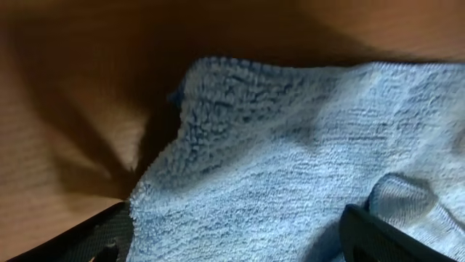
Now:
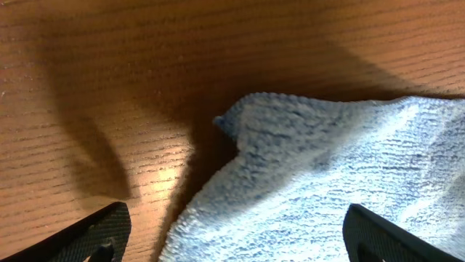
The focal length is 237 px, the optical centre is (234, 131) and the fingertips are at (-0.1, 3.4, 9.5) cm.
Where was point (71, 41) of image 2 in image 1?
out of view
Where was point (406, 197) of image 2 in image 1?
[373, 168]
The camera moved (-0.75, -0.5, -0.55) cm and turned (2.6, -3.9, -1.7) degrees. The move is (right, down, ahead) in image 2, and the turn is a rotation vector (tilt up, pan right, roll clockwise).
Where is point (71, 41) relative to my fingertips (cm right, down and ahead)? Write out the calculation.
Match in image 1: out of view, so can't triangulate
Depth: about 7.9 cm
Right of the camera = (x - centre x) * depth / focal length = (71 - 234) * 7.9 / 237 = -5.4 cm
Down from the camera = (y - centre y) * depth / focal length = (41 - 131) * 7.9 / 237 = -3.0 cm
Offset = (right, down, depth) - fingertips = (-5.4, -3.0, 7.9) - (-0.1, 3.4, 9.5) = (-5.3, -6.4, -1.6) cm
If I closed now, would that point be between the fingertips? no
